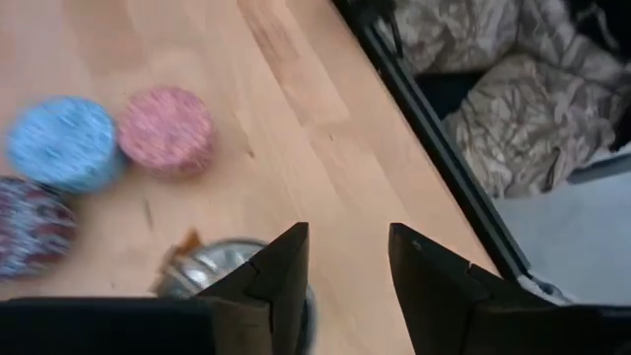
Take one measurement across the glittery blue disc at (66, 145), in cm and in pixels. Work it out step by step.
Actual size ≈ 6.2 cm
Opposite edges: (66, 97), (66, 190)
Apparent size = 190 - 97 = 93 px
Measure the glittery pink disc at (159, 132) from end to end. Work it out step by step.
Actual size ≈ 6.0 cm
Opposite edges: (118, 132), (212, 132)
Apparent size = 212 - 118 = 94 px
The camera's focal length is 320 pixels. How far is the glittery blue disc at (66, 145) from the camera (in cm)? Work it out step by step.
Depth = focal length × actual size / apparent size = 320 × 6.2 / 93 = 21.3 cm
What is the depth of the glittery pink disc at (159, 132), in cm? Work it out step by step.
Depth = focal length × actual size / apparent size = 320 × 6.0 / 94 = 20.4 cm
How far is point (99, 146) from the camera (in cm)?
20.4
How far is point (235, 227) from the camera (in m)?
0.24
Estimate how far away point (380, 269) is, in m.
0.25
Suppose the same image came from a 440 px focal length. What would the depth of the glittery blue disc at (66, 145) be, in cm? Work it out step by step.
Depth = focal length × actual size / apparent size = 440 × 6.2 / 93 = 29.3 cm
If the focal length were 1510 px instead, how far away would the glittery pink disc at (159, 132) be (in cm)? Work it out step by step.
Depth = focal length × actual size / apparent size = 1510 × 6.0 / 94 = 96.4 cm
